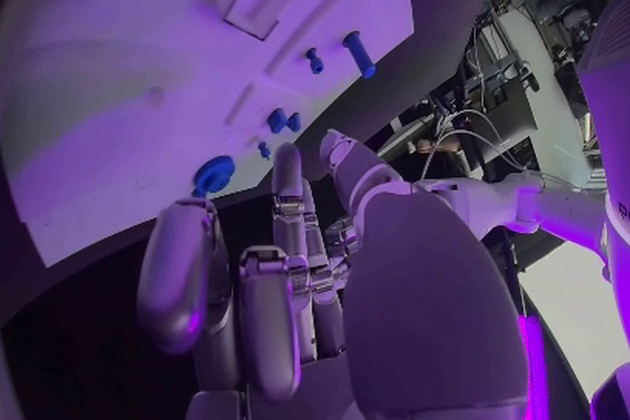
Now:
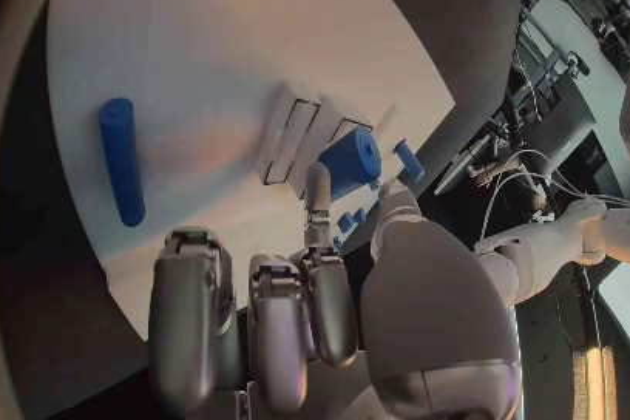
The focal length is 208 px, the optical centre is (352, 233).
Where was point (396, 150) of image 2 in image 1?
[346, 42]
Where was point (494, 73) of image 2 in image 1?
[457, 25]
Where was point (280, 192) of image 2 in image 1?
[210, 21]
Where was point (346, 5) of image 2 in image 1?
out of view
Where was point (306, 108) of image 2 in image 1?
out of view
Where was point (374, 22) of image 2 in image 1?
out of view
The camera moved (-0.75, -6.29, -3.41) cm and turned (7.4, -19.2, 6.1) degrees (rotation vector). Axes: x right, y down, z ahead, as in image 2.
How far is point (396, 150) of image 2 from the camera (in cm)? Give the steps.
In image 1: (346, 42)
Lens distortion: too large to triangulate
Estimated depth ~ 23.8 cm
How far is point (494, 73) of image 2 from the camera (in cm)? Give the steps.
In image 1: (457, 25)
Lens distortion: too large to triangulate
Estimated depth ~ 28.0 cm
